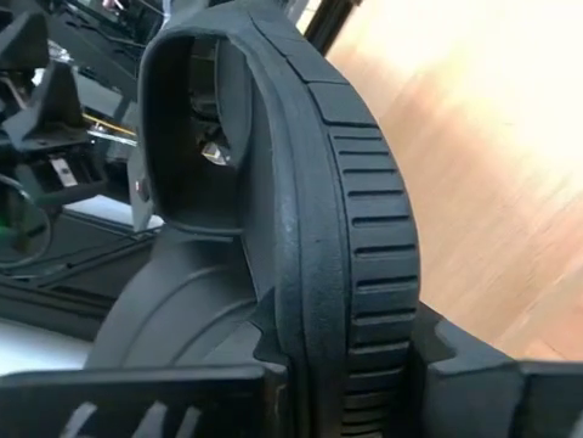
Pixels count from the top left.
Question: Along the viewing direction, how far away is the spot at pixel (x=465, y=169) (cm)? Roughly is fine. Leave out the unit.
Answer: 32

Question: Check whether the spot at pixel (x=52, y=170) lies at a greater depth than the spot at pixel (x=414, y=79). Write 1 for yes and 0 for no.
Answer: 0

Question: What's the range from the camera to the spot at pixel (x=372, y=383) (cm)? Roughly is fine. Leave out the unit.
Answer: 7

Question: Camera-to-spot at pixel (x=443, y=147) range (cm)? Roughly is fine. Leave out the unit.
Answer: 34

